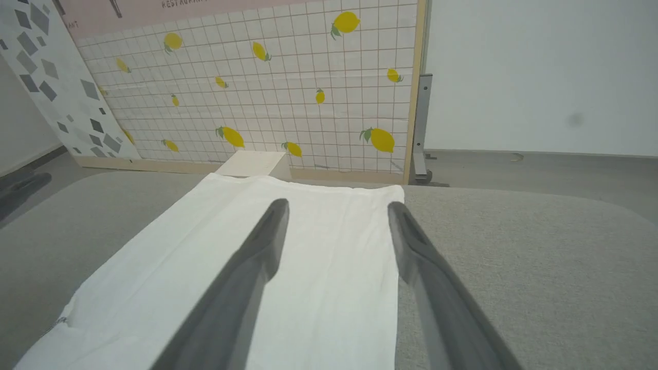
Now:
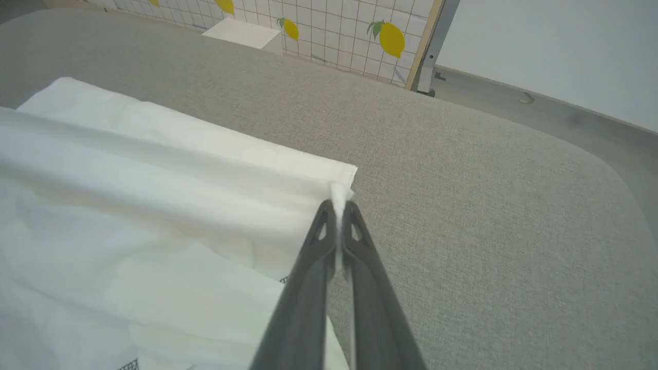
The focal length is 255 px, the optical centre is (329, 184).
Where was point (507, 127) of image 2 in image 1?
[519, 200]
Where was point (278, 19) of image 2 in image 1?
[283, 144]
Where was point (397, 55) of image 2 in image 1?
[390, 151]
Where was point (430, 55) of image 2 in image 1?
[417, 143]
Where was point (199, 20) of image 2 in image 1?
[214, 156]
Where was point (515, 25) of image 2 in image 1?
[482, 105]
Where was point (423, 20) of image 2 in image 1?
[405, 120]
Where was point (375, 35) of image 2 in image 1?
[367, 139]
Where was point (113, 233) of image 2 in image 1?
out of view
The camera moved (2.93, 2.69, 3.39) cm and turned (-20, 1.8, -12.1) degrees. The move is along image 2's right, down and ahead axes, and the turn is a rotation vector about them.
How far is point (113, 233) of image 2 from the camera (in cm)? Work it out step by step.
Match in image 1: out of view, so can't triangulate
Depth by eye ≈ 18.7 cm
